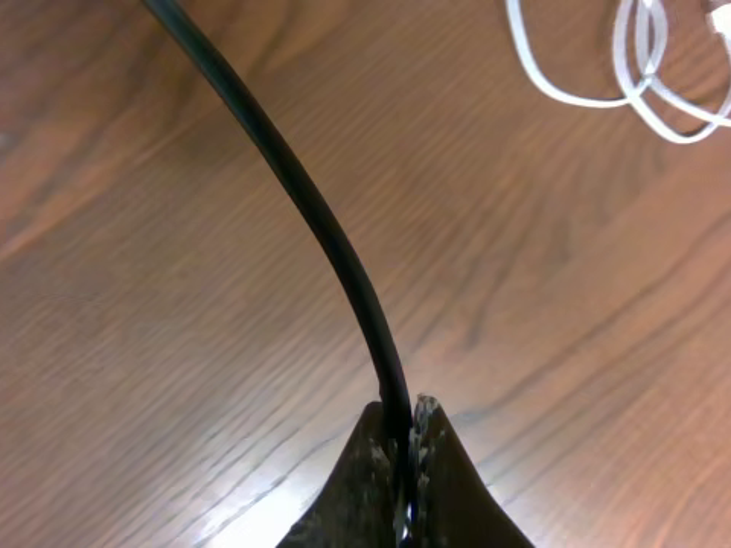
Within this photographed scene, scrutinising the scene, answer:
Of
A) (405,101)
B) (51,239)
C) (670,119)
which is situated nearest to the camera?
(51,239)

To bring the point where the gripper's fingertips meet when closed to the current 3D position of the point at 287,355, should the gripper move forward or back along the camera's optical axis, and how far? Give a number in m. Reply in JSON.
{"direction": "forward", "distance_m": 0.159}

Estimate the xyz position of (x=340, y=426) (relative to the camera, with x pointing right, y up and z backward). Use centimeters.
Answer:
(-1.3, -8.0, -25.9)

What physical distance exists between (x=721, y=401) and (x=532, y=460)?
0.139 metres

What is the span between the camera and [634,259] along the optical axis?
0.292 metres

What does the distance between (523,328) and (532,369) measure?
0.025m

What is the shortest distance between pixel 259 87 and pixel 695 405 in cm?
32.1

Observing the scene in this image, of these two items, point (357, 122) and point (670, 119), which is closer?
point (357, 122)

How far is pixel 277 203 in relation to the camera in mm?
252

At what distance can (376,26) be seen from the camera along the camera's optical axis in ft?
0.855

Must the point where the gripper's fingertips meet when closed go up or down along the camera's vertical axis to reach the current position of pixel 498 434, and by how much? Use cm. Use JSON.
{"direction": "down", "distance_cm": 5.7}

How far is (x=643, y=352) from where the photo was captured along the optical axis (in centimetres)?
29.4

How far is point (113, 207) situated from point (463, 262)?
178 mm

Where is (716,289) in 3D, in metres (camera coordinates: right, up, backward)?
(0.226, -0.010, -0.304)

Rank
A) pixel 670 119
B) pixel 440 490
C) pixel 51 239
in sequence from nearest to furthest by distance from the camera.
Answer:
pixel 440 490
pixel 51 239
pixel 670 119

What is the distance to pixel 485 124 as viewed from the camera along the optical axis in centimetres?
27.2

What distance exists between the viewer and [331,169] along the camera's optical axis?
0.257 m

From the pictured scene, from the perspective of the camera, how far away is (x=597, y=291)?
0.287m

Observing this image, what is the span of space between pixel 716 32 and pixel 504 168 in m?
0.176

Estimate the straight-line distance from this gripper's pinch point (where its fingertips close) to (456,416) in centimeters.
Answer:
18.8

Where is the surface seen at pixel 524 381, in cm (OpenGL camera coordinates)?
(9.2, -6.2, -27.9)

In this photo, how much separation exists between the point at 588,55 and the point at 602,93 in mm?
24

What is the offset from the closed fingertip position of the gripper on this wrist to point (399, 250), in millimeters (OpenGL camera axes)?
(14, 47, -169)

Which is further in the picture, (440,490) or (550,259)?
(550,259)

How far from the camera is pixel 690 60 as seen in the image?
0.298 m

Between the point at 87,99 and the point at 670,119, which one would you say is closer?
the point at 87,99

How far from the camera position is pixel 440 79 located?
26.7 cm
